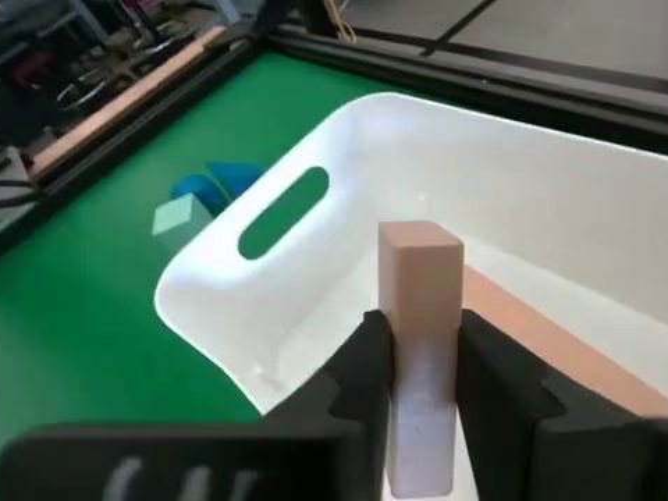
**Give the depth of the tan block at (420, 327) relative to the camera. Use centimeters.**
9.1 centimetres

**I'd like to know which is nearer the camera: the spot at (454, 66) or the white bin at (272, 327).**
The white bin at (272, 327)

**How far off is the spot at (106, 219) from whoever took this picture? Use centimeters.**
40.7 centimetres

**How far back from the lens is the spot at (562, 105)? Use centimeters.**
25.0 centimetres

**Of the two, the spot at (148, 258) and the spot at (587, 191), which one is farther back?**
The spot at (148, 258)

